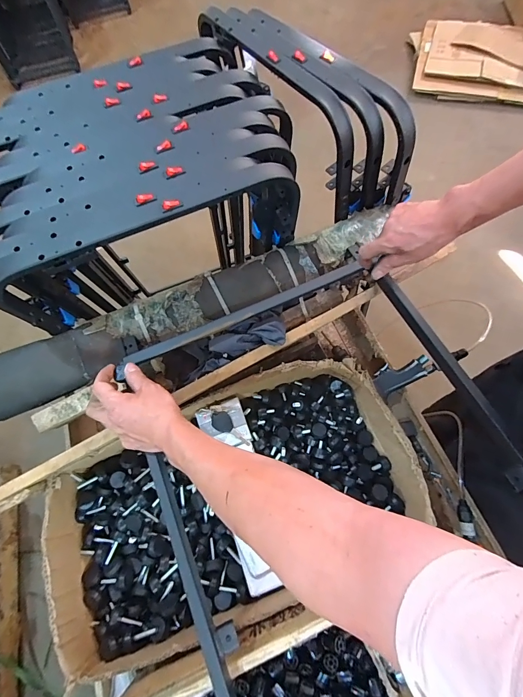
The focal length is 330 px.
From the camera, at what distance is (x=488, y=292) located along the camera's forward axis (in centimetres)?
147.6

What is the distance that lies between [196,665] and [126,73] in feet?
3.102

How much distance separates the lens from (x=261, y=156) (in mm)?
491

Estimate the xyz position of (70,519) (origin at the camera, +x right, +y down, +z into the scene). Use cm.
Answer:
(-32.8, 29.2, 57.9)

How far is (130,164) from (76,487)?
1.814 feet

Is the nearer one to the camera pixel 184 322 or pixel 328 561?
pixel 328 561

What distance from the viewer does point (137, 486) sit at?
23.80 inches

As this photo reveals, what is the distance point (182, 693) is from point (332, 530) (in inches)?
13.18

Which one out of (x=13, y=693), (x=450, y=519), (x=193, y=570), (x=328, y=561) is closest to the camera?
(x=328, y=561)

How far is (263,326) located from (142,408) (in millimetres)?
239

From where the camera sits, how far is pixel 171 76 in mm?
580

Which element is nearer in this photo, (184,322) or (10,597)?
(184,322)

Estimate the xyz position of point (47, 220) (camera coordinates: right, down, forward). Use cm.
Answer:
(-29.8, -17.9, 45.6)

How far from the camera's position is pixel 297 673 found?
0.511 m

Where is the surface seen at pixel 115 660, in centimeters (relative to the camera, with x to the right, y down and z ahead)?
(-21.2, 45.0, 49.6)

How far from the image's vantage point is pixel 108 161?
1.640 feet

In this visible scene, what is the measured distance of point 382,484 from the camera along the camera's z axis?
1.993ft

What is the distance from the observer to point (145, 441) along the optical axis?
45.8 centimetres

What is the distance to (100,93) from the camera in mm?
576

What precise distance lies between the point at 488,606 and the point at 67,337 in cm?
64.4

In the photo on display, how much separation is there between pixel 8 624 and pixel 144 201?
4.690 feet

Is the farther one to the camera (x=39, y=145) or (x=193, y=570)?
(x=39, y=145)

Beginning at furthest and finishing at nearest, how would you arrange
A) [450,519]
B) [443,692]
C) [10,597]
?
[10,597] > [450,519] > [443,692]
